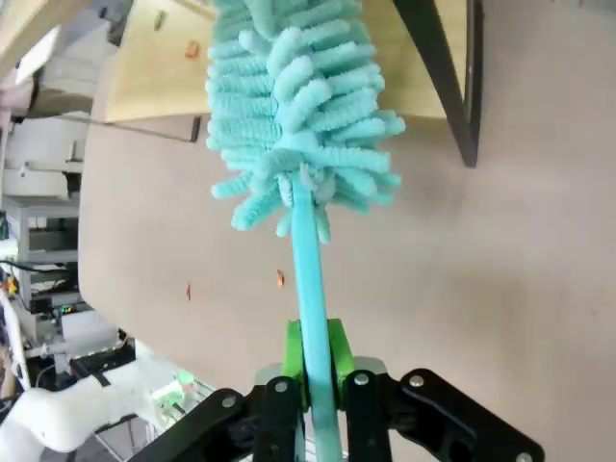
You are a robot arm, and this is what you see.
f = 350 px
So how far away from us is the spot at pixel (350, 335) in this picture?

42 centimetres

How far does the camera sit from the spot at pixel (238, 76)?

14 centimetres

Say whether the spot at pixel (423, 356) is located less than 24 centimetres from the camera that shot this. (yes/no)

no

